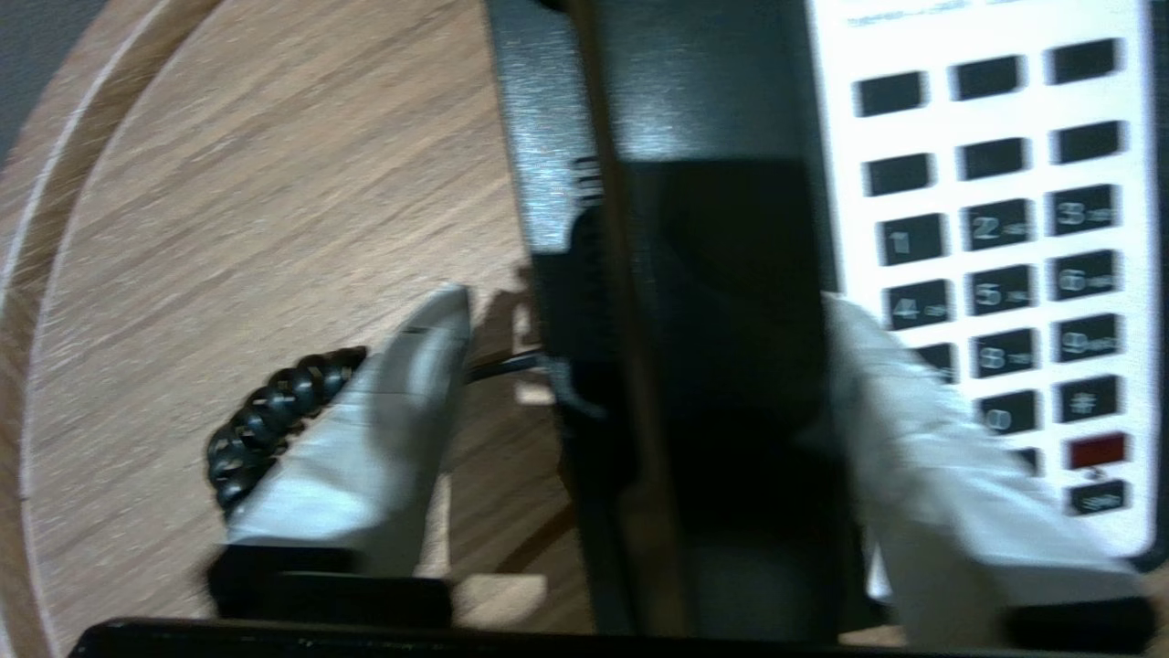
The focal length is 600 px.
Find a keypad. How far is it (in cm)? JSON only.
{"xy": [995, 238], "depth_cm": 14.0}
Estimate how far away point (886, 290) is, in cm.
14.1
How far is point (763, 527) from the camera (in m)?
0.093
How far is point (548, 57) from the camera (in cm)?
13.3
